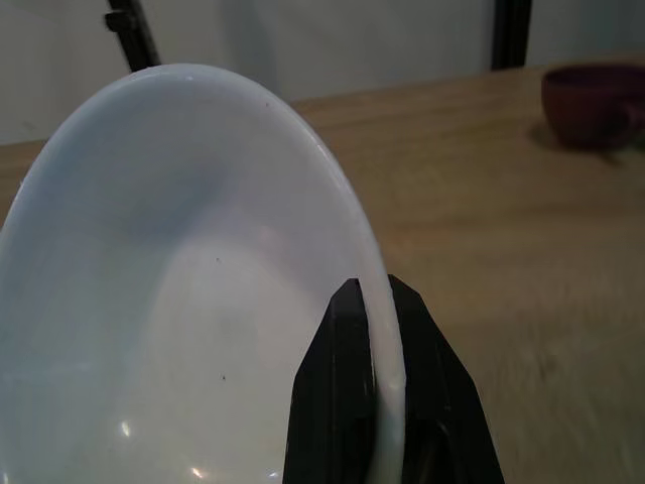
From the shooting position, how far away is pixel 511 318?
0.235m

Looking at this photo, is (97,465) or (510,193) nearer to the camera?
(97,465)

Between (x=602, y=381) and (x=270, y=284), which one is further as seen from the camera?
(x=602, y=381)

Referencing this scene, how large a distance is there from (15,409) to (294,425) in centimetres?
11.4

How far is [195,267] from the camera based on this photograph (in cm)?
13.8

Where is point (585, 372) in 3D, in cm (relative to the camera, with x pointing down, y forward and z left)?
(6.7, 19.9, -12.9)

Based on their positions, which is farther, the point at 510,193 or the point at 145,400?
the point at 510,193

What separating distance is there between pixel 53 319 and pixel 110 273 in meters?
0.022

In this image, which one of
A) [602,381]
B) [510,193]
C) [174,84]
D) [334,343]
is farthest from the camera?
[510,193]

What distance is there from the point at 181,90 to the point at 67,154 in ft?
0.150

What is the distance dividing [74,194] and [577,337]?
0.242 meters

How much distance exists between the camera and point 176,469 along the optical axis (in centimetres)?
12.9

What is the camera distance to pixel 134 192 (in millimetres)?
133

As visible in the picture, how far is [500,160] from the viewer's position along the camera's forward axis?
0.405 metres

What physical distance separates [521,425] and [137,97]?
19.9 centimetres

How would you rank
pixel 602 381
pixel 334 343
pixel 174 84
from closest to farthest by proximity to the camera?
pixel 334 343 → pixel 174 84 → pixel 602 381

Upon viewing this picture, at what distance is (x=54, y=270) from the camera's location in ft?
0.441

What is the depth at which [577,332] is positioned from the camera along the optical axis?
219mm

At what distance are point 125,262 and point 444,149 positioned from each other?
0.381 m

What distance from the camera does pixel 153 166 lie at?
0.415 ft

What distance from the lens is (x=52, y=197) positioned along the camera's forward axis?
0.414ft

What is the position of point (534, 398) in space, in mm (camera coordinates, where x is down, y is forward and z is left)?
(77, 192, -101)

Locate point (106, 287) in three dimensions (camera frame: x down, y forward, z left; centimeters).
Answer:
(1.8, 14.2, 7.5)
